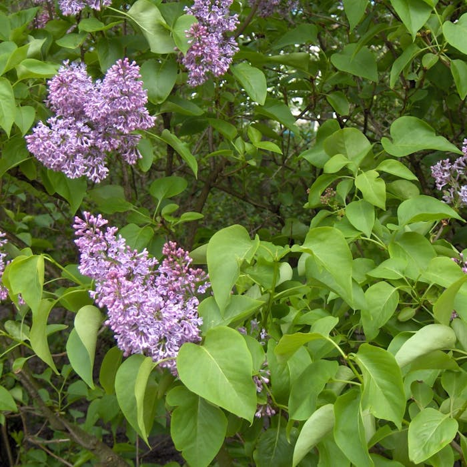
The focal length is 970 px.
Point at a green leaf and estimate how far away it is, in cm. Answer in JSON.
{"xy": [220, 371], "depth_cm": 84.4}
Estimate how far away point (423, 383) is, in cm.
95.5
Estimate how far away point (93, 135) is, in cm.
107.7
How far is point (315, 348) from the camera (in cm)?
98.1
